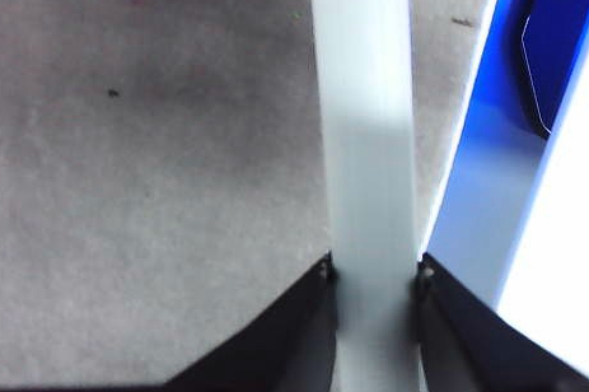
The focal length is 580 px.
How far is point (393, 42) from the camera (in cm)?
11.1
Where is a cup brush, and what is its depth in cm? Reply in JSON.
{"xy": [368, 106], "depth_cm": 11.2}
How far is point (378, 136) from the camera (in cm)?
11.3
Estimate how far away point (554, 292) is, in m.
0.251
